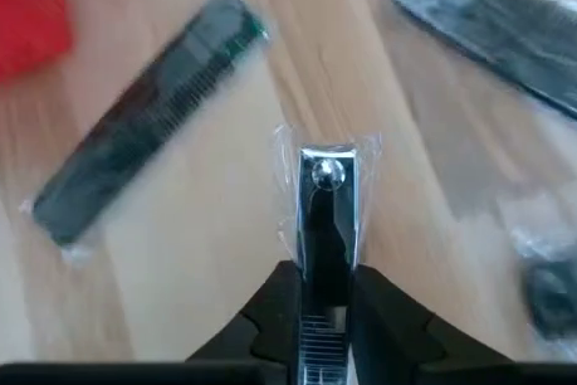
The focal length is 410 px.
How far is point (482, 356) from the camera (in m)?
0.060
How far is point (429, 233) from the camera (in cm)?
14.0
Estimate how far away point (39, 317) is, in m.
0.174
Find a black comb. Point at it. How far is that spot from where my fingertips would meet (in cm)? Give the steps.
Where the fingertips would meet: pixel (325, 279), depth ~ 10.9 cm
Black comb: pixel (175, 83), depth ~ 16.9 cm
Ahead = object depth - fingertip depth = 16.9 - 10.9 = 6.0 cm
Right of the fingertips ~ -5.6 cm
Down from the fingertips ~ -7.1 cm
Total distance = sqrt(ahead**2 + right**2 + down**2) = sqrt(6.0**2 + (-5.6)**2 + (-7.1)**2) = 10.9 cm
